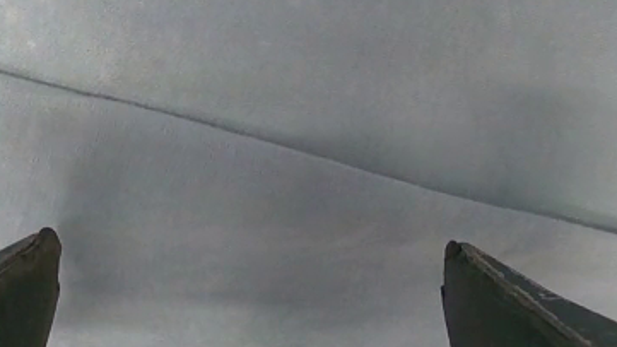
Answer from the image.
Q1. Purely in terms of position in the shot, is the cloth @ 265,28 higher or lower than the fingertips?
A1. higher

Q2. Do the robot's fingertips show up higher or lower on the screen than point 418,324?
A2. higher

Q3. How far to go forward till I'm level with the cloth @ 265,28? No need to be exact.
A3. 4 cm

